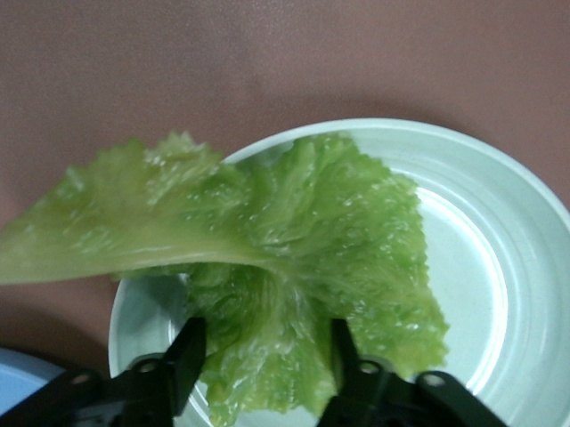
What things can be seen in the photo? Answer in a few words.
Lettuce leaf, pale plate, blue object, gripper fingers, tabletop
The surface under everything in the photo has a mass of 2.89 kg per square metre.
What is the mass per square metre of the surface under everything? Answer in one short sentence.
Its mass is 2.89 kg per square metre.
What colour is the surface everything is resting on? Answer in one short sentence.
The surface is brown.
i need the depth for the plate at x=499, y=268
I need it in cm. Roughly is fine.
15 cm
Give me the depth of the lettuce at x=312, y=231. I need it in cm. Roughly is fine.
12 cm
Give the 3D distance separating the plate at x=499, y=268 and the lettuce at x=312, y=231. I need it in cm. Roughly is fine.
9 cm
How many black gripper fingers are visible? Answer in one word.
Two
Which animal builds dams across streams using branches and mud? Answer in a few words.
The beaver
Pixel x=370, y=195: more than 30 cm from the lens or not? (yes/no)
No
